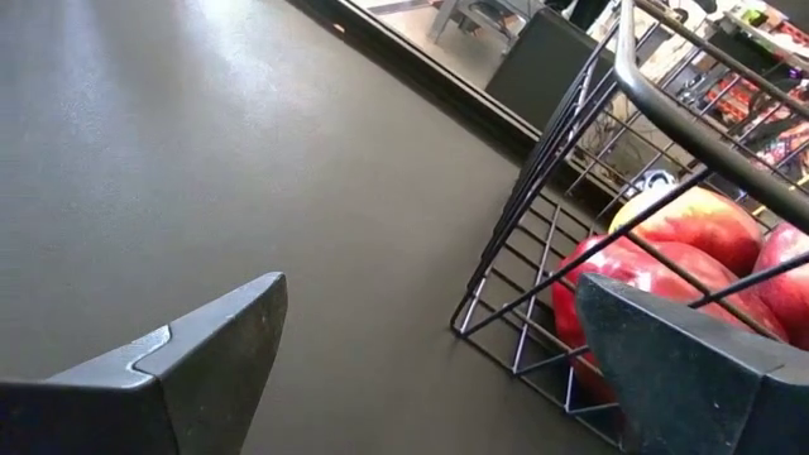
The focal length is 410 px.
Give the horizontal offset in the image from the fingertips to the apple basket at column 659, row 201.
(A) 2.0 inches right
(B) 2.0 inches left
(A) 2.0 inches right
